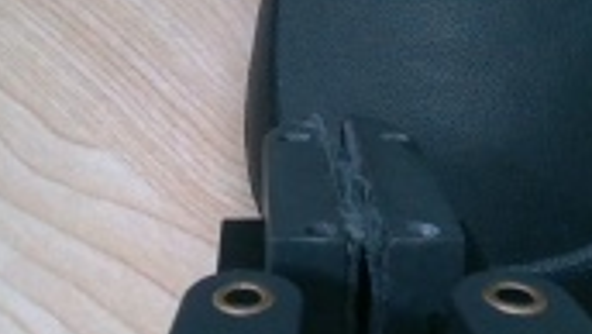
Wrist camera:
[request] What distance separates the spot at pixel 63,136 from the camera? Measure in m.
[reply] Depth: 0.171 meters.
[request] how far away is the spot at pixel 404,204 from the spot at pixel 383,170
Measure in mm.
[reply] It's about 8 millimeters.
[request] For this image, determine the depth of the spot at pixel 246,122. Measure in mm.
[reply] Roughly 146 millimeters from the viewpoint.
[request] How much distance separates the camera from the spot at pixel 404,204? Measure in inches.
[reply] Approximately 3.2 inches.
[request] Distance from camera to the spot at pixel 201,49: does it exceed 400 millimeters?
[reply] nope
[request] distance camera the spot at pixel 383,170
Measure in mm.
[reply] Roughly 89 millimeters.
